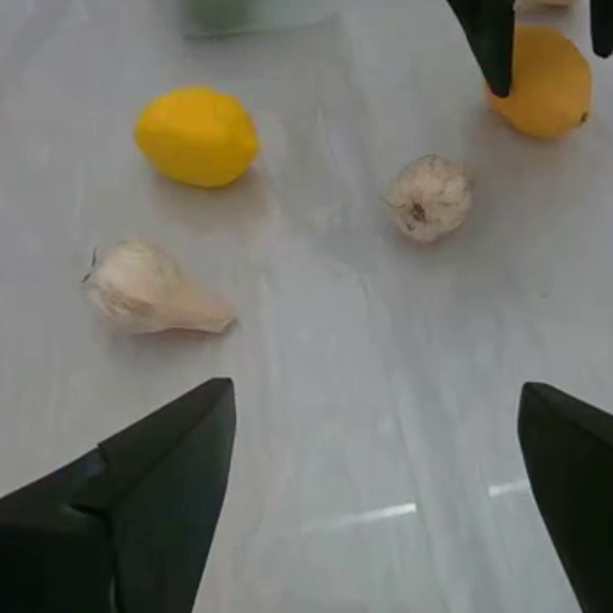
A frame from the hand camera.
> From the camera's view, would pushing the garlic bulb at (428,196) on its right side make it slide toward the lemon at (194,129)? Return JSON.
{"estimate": "yes"}
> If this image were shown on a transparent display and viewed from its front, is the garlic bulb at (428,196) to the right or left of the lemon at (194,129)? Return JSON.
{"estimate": "right"}
